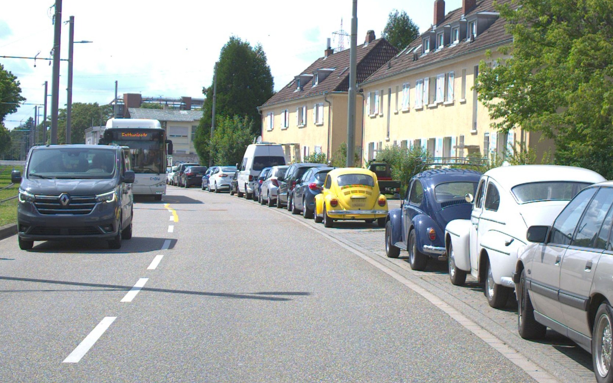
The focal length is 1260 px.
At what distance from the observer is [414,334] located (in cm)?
1141

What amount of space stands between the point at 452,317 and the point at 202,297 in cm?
329

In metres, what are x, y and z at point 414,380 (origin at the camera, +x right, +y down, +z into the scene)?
(0.78, 1.36, 9.10)

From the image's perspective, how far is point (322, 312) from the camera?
13.2 meters

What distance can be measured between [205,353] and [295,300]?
4208 mm

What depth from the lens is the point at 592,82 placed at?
3902 cm

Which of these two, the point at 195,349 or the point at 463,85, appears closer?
the point at 195,349

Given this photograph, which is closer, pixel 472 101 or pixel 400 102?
pixel 472 101

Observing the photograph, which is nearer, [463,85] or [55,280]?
[55,280]

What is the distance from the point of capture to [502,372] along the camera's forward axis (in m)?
9.49

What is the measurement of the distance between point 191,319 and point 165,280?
13.5 ft

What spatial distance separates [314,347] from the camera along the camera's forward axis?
1075cm

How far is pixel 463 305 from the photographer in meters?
13.8

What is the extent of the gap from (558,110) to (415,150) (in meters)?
18.2

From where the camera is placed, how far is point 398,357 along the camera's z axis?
10166 mm

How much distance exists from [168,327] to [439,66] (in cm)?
4929

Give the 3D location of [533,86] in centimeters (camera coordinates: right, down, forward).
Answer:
(679, -312, 3750)

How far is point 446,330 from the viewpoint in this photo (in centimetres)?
1181

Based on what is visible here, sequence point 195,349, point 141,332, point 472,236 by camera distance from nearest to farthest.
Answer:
point 195,349 → point 141,332 → point 472,236

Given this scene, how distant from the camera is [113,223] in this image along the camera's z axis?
22.8 meters

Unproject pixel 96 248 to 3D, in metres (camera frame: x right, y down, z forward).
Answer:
(-3.85, 1.04, 23.02)

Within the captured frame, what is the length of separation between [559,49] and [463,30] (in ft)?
78.4

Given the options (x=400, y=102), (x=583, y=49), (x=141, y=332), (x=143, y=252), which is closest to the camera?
(x=141, y=332)
